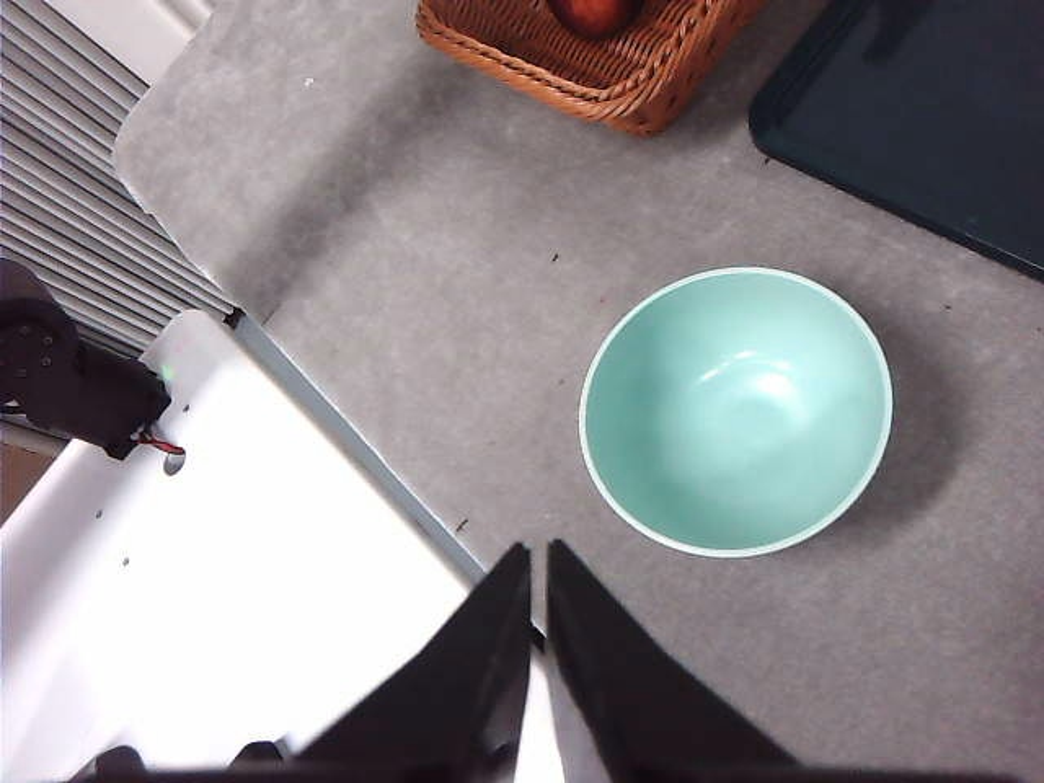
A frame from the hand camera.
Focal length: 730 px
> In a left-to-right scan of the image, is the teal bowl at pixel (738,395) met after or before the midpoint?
After
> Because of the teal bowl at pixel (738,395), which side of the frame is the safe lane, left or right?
Left
